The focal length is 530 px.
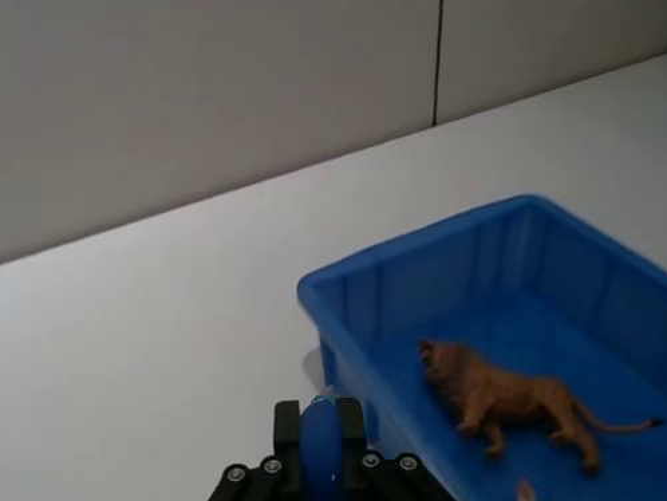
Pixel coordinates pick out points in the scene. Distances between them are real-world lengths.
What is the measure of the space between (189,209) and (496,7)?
15.22 inches

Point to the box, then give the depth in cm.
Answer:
(433, 263), 32.8 cm

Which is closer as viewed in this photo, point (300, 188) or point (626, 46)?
point (300, 188)

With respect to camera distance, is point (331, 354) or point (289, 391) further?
point (289, 391)

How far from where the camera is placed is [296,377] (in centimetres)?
33.0

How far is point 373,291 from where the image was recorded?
12.35 inches

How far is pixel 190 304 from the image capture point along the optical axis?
0.38m

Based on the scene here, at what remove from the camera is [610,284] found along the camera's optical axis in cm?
31.3

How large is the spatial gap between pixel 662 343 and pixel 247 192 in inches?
13.67

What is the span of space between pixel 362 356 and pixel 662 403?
0.586 feet

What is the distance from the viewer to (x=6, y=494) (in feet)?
0.88

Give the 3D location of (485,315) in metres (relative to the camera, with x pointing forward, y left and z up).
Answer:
(0.360, -0.101, -0.043)

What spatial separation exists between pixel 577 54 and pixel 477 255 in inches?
17.77

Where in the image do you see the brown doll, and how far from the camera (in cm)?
(512,398), 27.9 cm

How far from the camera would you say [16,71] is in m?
0.37

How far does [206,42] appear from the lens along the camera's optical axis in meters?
0.43

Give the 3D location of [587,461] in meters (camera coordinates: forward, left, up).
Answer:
(0.269, -0.125, -0.104)

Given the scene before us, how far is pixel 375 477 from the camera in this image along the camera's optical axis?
15.0 cm

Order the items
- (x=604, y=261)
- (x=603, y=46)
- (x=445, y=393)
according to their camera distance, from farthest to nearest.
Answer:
1. (x=603, y=46)
2. (x=604, y=261)
3. (x=445, y=393)
